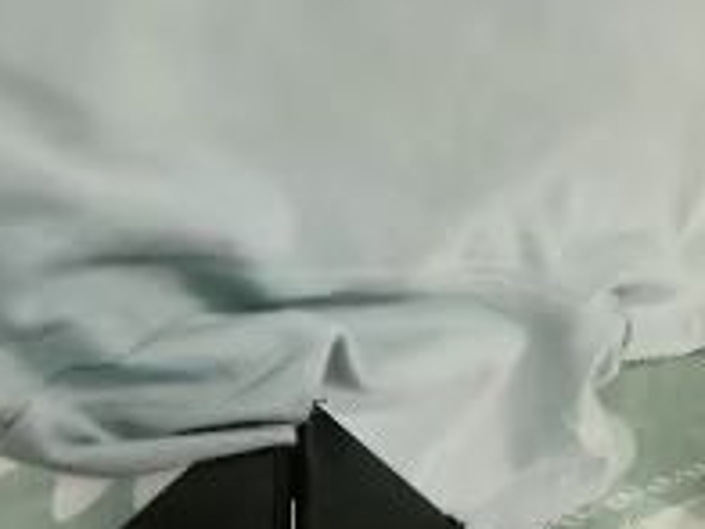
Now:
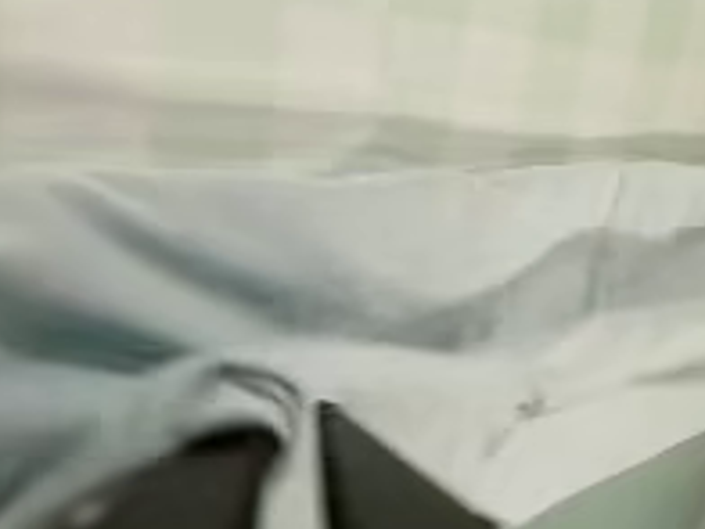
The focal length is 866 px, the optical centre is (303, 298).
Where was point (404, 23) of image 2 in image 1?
out of view
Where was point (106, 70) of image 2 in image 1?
out of view
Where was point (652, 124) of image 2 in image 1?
out of view
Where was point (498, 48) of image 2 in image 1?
out of view
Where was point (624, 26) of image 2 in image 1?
out of view
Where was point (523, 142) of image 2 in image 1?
out of view
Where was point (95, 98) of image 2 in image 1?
out of view
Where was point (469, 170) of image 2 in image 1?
out of view
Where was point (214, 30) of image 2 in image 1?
out of view
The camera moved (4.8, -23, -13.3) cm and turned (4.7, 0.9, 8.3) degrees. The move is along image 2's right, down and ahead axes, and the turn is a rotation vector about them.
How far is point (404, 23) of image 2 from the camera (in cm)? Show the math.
In image 1: out of view, so can't triangulate
Depth by eye: about 26.6 cm
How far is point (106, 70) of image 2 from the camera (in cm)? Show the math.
In image 1: out of view, so can't triangulate
Depth by eye: about 20.5 cm
